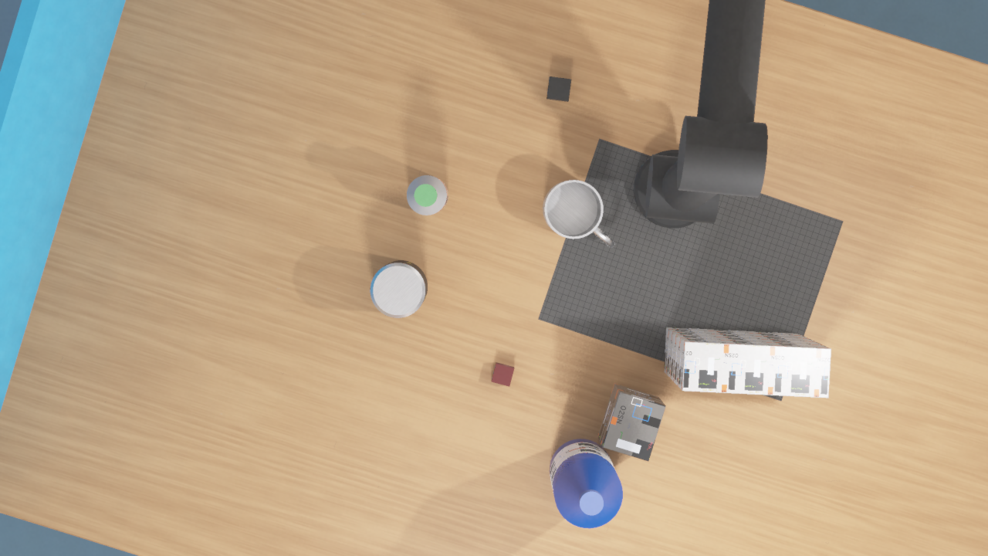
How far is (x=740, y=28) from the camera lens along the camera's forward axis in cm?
232.9

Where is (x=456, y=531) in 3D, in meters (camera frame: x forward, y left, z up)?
(2.928, 0.052, -0.354)

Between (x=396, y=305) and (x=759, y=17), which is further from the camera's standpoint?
(x=396, y=305)

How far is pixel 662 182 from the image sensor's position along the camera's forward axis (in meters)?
2.698

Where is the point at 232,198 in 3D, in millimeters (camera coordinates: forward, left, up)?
(2908, 362, 110)

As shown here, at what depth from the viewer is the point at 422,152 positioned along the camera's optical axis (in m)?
2.905

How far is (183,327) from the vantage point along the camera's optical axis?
291.5cm

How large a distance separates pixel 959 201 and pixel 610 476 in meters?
0.655

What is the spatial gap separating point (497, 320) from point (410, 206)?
22.3 cm

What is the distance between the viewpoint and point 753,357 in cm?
263.6

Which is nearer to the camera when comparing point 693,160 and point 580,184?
point 693,160

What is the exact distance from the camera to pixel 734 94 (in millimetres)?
2304

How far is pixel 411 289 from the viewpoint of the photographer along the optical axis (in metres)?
2.803

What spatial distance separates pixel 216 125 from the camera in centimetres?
290.3

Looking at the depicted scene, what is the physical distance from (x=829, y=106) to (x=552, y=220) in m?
0.415

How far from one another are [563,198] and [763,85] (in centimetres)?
31.7
